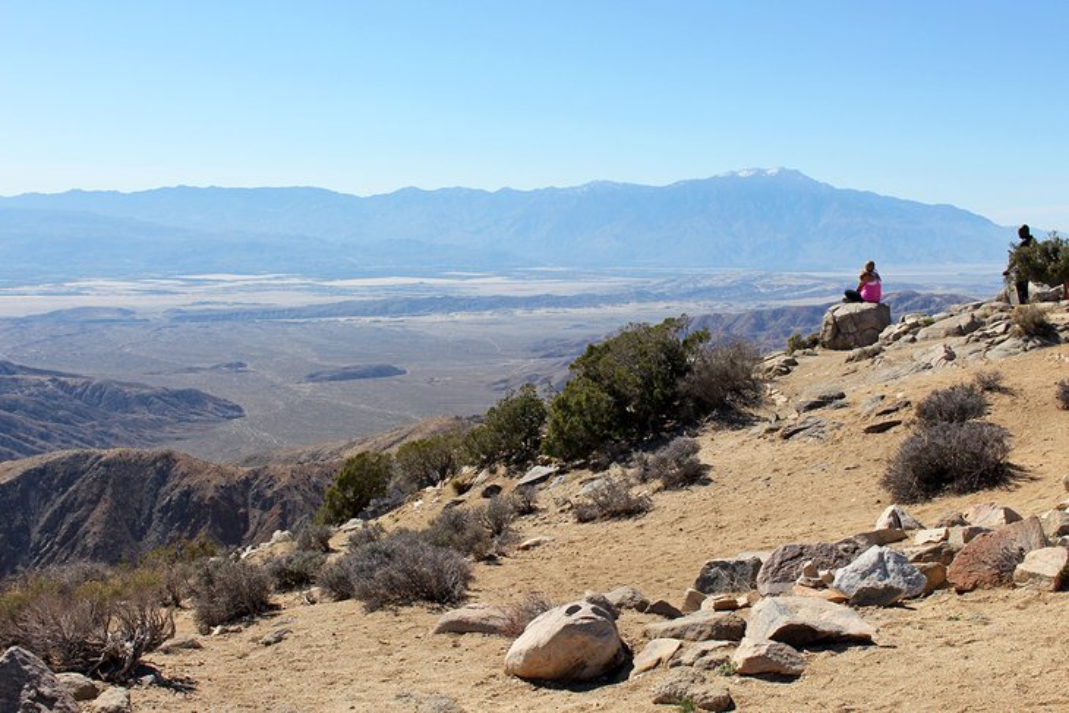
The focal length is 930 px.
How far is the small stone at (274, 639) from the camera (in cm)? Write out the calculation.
Edges: (259, 643), (290, 631)
Real size ≈ 35.8 cm
Size in pixels = sqrt((290 - 259)^2 + (643 - 631)^2) = 33 px
Distance from the camera = focal length * real size / size in pixels = 930 * 35.8 / 33 = 1008.9 cm
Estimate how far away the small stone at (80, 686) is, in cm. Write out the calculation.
Edges: (55, 675), (100, 692)
Real size ≈ 36.7 cm
Size in pixels = sqrt((100 - 55)^2 + (692 - 675)^2) = 48 px
Distance from the camera = focal length * real size / size in pixels = 930 * 36.7 / 48 = 711.1 cm
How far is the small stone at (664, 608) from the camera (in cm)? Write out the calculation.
Edges: (648, 605), (683, 614)
Real size ≈ 34.2 cm
Size in pixels = sqrt((683 - 648)^2 + (614 - 605)^2) = 36 px
Distance from the camera = focal length * real size / size in pixels = 930 * 34.2 / 36 = 883.5 cm
